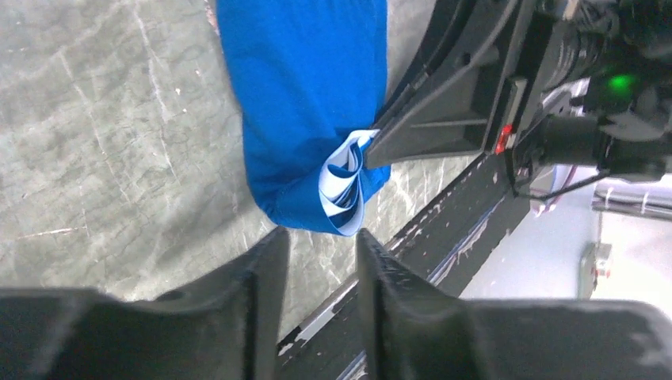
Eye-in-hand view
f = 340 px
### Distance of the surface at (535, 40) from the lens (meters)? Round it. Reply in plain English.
Looking through the camera, the surface at (535, 40) is about 0.19 m away.

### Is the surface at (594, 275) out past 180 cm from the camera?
no

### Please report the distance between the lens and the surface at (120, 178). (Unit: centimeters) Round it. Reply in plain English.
The depth of the surface at (120, 178) is 15 cm.

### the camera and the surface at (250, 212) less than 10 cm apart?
no

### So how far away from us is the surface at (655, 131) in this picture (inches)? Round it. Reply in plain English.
From the viewpoint of this photo, the surface at (655, 131) is 10 in away.

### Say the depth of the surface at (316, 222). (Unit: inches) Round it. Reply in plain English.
Relative to the camera, the surface at (316, 222) sits at a depth of 7 in.

